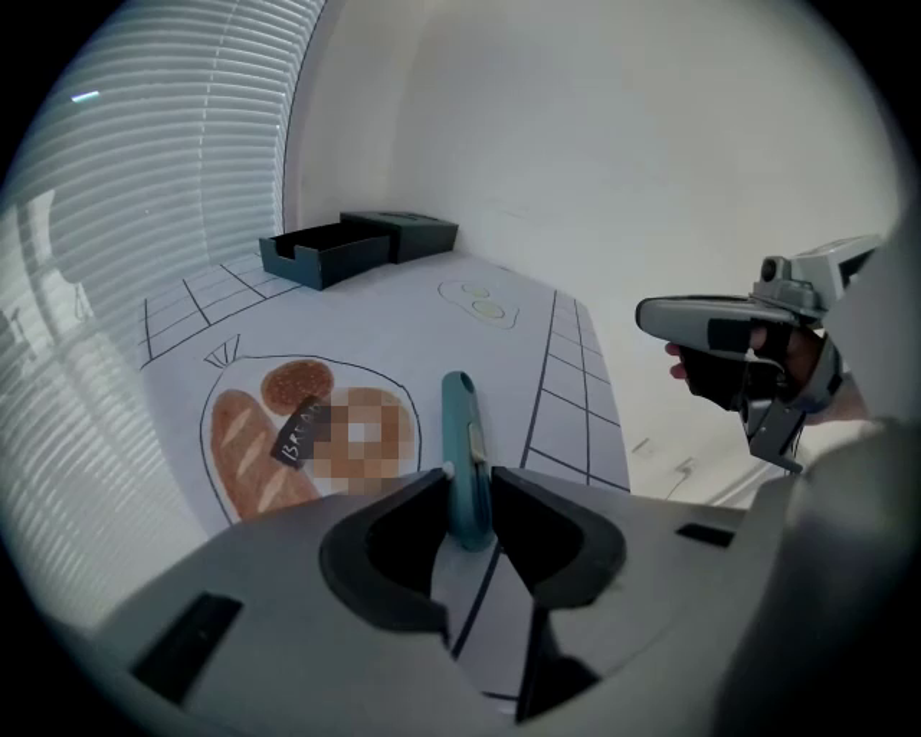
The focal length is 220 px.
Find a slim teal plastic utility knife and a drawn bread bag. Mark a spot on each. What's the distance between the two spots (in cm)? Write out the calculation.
Slim teal plastic utility knife: pixel (458, 425), depth ≈ 11.6 cm
Drawn bread bag: pixel (274, 433), depth ≈ 9.9 cm
Offset across the image ≈ 10.7 cm
Depth offset = 11.6 − 9.9 = 1.7 cm
Total distance = √(offset across the image² + depth offset²) = √(10.7² + 1.7²) = 10.8 cm
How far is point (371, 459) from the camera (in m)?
0.109
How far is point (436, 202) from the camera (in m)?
0.463
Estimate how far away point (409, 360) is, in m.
0.176
